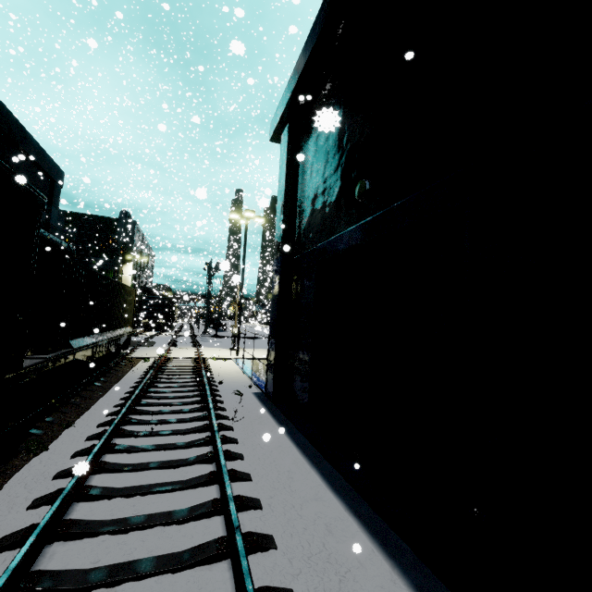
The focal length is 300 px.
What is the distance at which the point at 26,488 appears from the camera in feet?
14.8

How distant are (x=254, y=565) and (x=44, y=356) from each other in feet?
23.4

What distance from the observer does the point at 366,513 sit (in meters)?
4.44

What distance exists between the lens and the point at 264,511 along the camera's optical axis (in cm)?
416

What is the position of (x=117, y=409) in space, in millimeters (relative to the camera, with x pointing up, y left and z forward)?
(-3125, 4911, 8164)

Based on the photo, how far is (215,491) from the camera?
4582mm

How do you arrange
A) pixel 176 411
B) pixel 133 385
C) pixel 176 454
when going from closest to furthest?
pixel 176 454
pixel 176 411
pixel 133 385

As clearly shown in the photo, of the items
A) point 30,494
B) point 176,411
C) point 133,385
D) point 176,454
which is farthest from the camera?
point 133,385

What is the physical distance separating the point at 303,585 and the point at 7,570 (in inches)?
110

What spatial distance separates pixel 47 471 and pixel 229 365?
477 inches

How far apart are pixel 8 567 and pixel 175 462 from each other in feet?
8.85

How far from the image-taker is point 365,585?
322 centimetres

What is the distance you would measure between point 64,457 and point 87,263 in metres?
18.5

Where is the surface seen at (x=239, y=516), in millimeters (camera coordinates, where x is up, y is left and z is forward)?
(-2987, 770, 4008)

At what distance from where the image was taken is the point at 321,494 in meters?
4.86

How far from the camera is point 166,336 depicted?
3553 centimetres

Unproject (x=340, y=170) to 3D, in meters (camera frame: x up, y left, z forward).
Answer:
(3.22, -1.15, 7.61)

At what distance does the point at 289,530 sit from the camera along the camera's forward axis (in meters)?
3.88

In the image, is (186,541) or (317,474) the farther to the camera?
(317,474)

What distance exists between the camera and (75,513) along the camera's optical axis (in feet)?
12.8

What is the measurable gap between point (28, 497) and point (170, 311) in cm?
4747

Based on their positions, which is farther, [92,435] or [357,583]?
[92,435]

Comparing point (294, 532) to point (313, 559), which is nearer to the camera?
point (313, 559)
